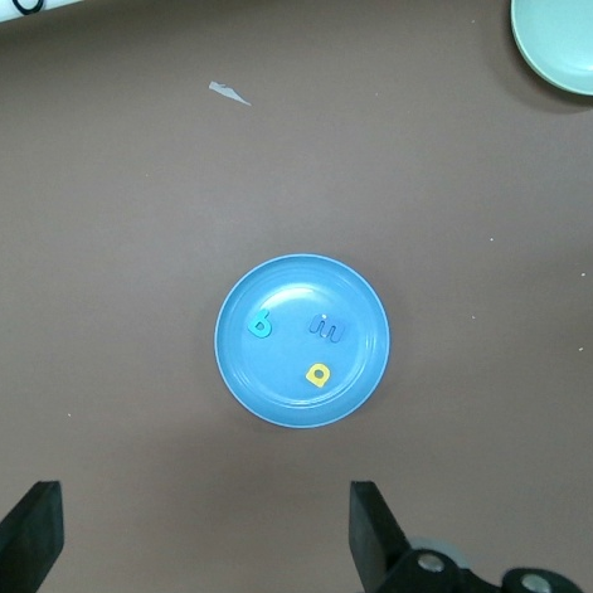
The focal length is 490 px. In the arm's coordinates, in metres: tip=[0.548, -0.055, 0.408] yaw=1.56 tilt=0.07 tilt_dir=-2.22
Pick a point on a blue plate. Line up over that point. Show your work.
Blue plate: at (302, 336)
Going straight down, the gripper lands at: (248, 343)
Gap right in the image ≈ 0.063 m
Gap up in the image ≈ 0.008 m
Image right, in the arm's axes = (cos(yaw), sin(yaw)) = (cos(1.56), sin(1.56)) = (0.011, 1.000)
Image up, in the arm's axes = (-sin(yaw), cos(yaw)) = (-1.000, 0.011)
Move = gap right × image right + gap up × image up = 0.063 × (0.011, 1.000) + 0.008 × (-1.000, 0.011) = (-0.007, 0.063) m
Goal = tip + move = (0.548, -0.055) + (-0.007, 0.063) = (0.541, 0.008) m
Length of the move = √((-0.007)² + 0.063²) = 0.063 m
Lined up already (within 0.02 m)? 0.063 ≥ 0.02, so no
